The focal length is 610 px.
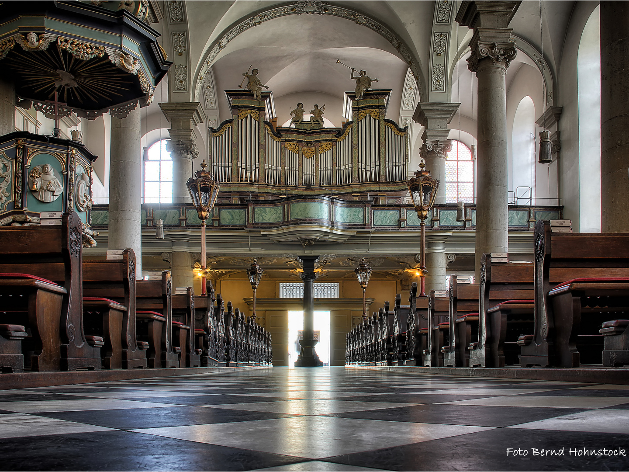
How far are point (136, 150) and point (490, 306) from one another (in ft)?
22.1

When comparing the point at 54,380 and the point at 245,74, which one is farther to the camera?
the point at 245,74

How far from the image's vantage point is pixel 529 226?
16.9 meters

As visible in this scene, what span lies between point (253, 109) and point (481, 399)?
1972 centimetres

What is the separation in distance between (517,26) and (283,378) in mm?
16419

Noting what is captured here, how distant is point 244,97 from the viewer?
822 inches

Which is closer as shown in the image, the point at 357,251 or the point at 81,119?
the point at 357,251

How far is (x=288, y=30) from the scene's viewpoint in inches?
807

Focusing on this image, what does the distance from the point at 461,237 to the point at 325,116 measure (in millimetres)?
11180

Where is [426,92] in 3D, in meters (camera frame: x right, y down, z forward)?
(3.29, -4.18, 17.89)

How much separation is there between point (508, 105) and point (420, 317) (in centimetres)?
1599

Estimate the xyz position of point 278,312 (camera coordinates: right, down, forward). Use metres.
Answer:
(-1.44, 3.04, 24.33)

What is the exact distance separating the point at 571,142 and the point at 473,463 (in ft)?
57.7

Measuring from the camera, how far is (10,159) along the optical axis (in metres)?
6.63

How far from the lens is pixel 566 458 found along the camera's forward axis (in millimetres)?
825

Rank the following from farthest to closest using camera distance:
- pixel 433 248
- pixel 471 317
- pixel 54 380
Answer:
1. pixel 433 248
2. pixel 471 317
3. pixel 54 380

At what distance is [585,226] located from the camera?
16.2m

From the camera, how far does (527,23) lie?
18.2m

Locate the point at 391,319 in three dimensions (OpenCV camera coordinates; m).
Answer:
(1.56, 1.70, 12.44)

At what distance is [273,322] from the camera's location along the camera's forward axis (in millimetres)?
24395

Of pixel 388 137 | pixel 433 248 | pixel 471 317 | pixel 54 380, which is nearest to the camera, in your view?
pixel 54 380

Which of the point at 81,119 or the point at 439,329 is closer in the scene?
the point at 439,329

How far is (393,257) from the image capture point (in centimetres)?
1824
